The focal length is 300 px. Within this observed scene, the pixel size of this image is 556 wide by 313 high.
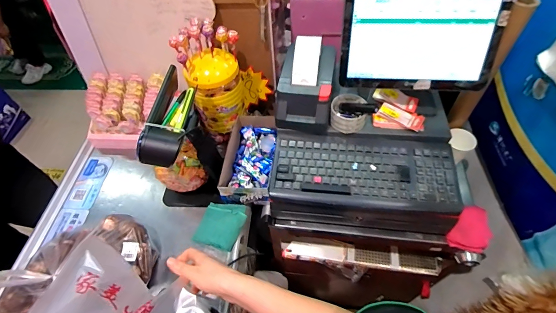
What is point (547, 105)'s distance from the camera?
1.992ft

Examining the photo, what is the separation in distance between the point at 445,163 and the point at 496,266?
13.60 inches

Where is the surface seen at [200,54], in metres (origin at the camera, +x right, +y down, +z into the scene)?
(-0.186, -0.245, 0.724)

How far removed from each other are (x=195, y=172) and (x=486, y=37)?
2.181ft

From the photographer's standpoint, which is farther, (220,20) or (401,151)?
(220,20)

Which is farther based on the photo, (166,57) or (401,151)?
(166,57)

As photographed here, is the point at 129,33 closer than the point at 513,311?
No

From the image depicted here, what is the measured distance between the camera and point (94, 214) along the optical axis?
2.590ft

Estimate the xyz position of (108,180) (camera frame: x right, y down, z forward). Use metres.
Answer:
(-0.473, 0.067, 0.844)

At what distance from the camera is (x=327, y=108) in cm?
67.2

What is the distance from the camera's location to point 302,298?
0.41m

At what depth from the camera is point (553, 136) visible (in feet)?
1.95

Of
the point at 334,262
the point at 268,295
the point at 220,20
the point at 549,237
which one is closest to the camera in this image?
the point at 268,295

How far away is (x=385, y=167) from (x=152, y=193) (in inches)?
23.80

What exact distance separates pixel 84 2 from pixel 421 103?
34.41 inches

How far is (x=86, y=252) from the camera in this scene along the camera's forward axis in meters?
0.45

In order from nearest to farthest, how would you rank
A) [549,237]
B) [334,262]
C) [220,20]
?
1. [549,237]
2. [220,20]
3. [334,262]

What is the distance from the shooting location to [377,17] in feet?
1.93

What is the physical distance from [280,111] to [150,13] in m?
0.42

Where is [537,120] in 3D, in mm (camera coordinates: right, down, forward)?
(544, -75, 634)

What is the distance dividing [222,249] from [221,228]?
47mm

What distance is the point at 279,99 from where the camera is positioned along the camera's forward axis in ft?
2.22

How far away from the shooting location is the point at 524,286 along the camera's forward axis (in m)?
0.61
